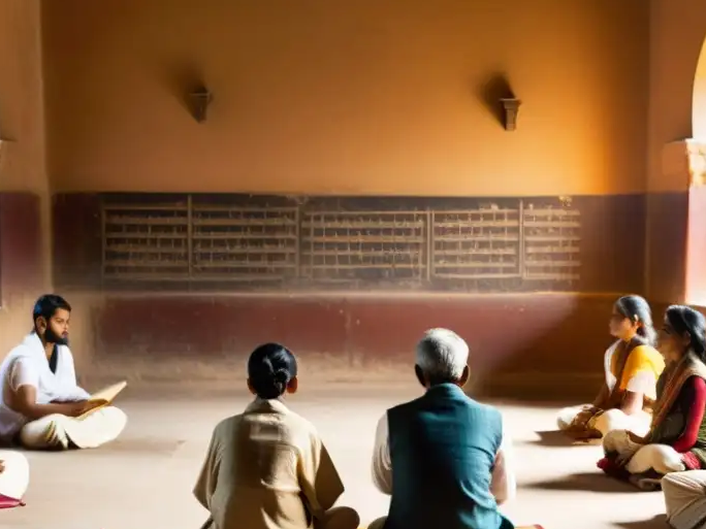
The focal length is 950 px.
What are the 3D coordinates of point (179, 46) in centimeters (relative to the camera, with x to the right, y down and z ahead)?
(-160, -200, 891)

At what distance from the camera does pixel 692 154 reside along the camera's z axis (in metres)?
7.88

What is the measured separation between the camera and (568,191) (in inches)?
352

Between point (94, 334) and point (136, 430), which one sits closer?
point (136, 430)

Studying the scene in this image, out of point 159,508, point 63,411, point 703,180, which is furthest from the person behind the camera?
point 703,180

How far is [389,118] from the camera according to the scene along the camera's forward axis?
8.96 metres

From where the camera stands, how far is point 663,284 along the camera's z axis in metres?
8.38

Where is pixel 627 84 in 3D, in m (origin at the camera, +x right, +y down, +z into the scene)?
(2.54, -1.67, 8.93)

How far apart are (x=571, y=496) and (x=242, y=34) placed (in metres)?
5.60

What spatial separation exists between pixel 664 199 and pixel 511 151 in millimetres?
1447

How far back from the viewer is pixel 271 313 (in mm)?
8897

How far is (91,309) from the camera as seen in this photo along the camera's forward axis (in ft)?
29.2

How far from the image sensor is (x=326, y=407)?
7.95 m

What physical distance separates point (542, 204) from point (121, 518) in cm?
554

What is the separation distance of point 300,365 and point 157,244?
5.75 ft

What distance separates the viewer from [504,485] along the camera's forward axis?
142 inches

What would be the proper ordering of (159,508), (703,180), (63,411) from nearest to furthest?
(159,508) → (63,411) → (703,180)

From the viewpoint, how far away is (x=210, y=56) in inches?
351

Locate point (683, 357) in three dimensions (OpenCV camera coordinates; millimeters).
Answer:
(1693, 476, 4859)

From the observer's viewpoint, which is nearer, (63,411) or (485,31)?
(63,411)

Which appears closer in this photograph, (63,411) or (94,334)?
(63,411)

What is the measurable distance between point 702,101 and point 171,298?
16.2 feet

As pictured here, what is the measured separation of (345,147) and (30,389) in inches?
157
